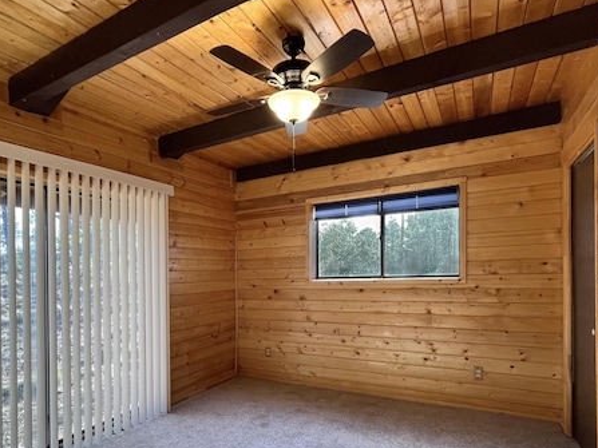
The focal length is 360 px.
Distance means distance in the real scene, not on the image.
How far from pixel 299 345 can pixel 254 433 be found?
1.40 m

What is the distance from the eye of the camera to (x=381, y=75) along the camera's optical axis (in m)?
2.47

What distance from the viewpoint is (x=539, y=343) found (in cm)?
314

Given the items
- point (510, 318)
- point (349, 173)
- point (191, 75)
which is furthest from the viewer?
point (349, 173)

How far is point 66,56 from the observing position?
2035 mm

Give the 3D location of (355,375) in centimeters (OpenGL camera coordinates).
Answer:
(59, -162, -377)

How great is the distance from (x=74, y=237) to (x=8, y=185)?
0.51 metres

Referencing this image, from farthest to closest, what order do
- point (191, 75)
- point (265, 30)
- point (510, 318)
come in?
point (510, 318), point (191, 75), point (265, 30)

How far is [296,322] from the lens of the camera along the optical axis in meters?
4.11

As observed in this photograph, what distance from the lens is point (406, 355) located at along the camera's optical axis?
3.58 meters

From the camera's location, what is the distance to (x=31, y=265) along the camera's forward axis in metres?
2.30

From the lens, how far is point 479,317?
11.0 feet

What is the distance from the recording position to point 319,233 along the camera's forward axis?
4.25 metres

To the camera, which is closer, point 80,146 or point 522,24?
point 522,24

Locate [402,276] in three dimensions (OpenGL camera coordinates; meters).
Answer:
(1.04, -0.55, -3.75)

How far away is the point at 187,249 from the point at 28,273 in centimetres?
163

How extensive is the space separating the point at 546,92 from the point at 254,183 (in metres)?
2.87

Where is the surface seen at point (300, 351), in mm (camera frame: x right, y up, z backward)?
(6, -1473, -4054)

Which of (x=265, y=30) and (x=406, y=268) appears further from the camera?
(x=406, y=268)

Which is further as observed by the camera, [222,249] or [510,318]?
[222,249]

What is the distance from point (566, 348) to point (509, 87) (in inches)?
81.5

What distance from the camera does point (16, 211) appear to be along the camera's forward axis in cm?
227

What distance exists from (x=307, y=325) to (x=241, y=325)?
0.87m
